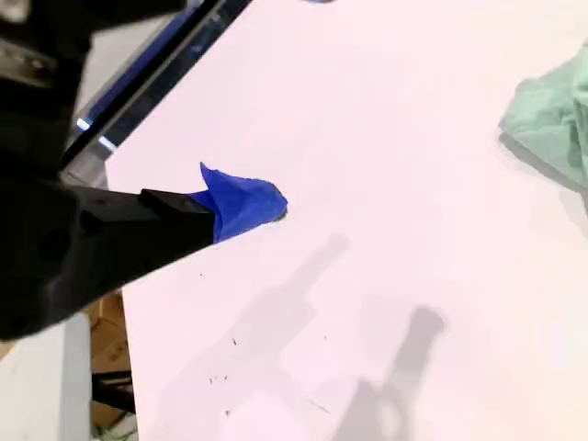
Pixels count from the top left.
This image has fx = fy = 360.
[INFO] pixel x=64, y=424 distance to camera: 273 mm
[INFO] camera proximity pixel x=421, y=220 vs pixel x=563, y=381: pixel x=563, y=381
[INFO] sensor-to-pixel x=561, y=349 distance: 122 mm
[INFO] line length pixel x=421, y=220 to pixel x=456, y=156: 45 mm
[INFO] camera range to pixel x=424, y=399: 139 mm
[INFO] estimated depth of pixel x=456, y=156: 204 mm
[INFO] pixel x=501, y=151 camera distance: 186 mm
